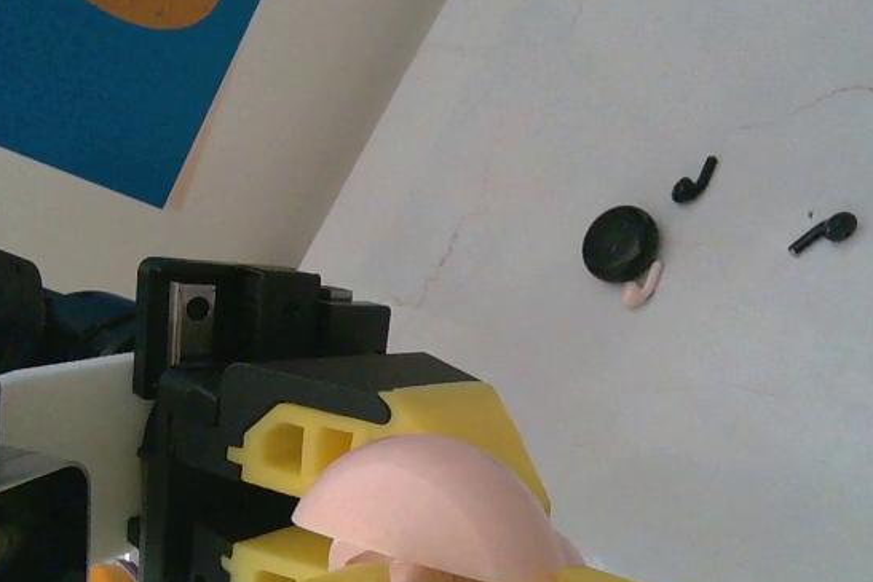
how wide would u say the lid is
(Unit: cm) Reply in plain English.
Answer:
Edge to edge, the lid spans 1.9 cm.
What's the span of the lid along its longest direction? (Unit: cm) Reply in plain English.
Answer:
Tip to tip, the lid measures about 3.7 cm.
Estimate how far the lid at (420, 506) lies from the round black disc at (618, 241) in the physical scene. (Unit: cm) Reply in plain English.
Answer:
The vector from the round black disc to the lid has a length of 32.4 cm.
What's the distance from my viewpoint to the round black disc? (Unit: cm) Reply in plain English.
Answer:
By my estimate, the round black disc is 38.3 cm from the camera.
